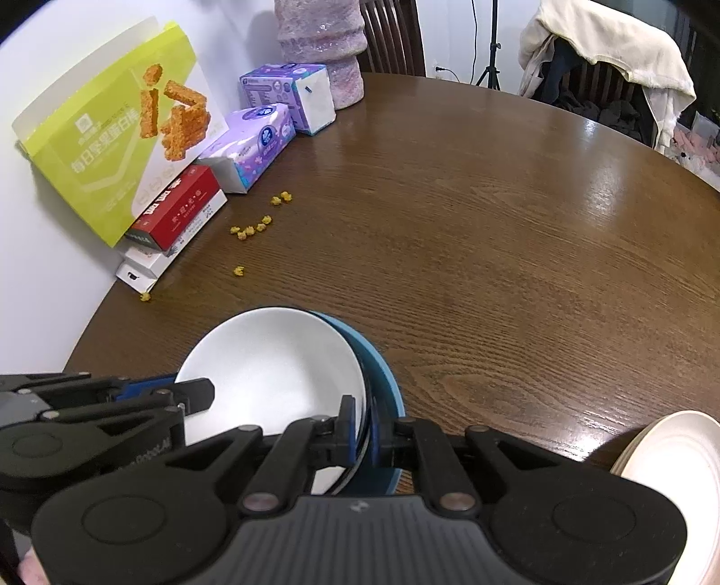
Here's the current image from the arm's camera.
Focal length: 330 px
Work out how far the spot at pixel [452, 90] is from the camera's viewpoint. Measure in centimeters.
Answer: 50.0 cm.
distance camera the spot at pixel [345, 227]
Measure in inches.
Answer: 13.6 in.
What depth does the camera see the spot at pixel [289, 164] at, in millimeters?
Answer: 417 mm.
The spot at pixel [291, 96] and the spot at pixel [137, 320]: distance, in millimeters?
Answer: 358 mm.
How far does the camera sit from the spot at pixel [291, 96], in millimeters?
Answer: 386 mm.
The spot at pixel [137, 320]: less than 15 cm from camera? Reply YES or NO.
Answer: NO.
